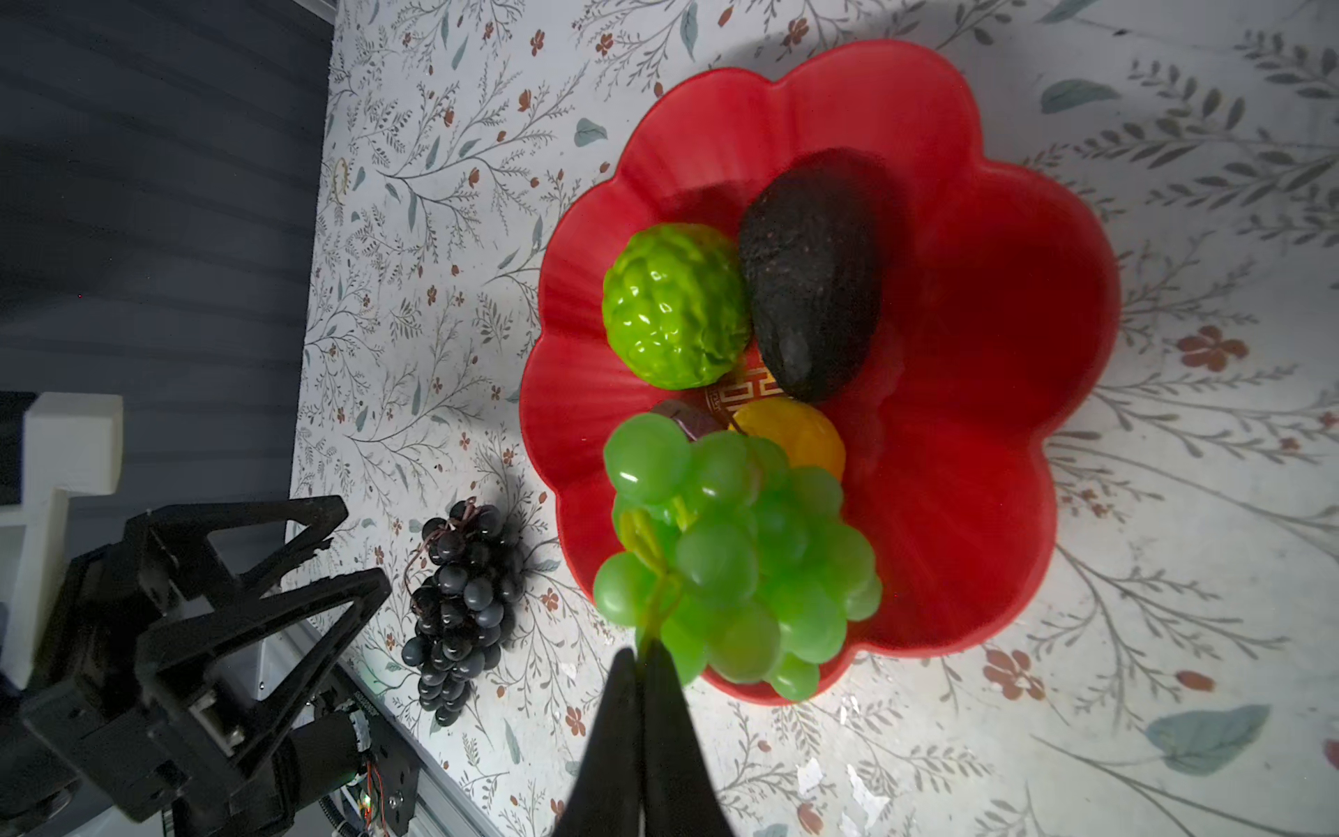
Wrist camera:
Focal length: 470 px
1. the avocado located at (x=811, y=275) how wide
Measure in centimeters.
approximately 5 cm
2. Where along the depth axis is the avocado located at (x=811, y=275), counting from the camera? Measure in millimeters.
approximately 179 mm
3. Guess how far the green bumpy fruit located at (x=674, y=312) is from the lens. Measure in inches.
approximately 8 in
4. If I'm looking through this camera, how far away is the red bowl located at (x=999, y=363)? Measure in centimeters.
approximately 16 cm
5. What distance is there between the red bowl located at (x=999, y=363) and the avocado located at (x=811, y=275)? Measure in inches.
approximately 3 in
